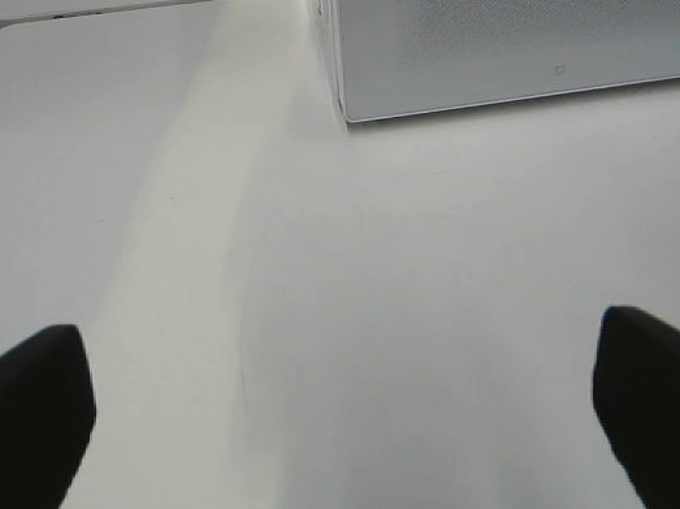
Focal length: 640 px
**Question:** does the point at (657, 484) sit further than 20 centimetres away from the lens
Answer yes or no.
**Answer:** no

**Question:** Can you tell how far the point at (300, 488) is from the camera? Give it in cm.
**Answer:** Maybe 35.8 centimetres.

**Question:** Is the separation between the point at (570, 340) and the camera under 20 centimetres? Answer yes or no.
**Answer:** no

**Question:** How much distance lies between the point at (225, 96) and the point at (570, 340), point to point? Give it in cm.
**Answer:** Somewhere around 36.9 centimetres.

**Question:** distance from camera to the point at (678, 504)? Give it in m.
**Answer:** Roughly 0.098 metres.

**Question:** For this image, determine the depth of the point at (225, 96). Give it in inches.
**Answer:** Its depth is about 23.1 inches.

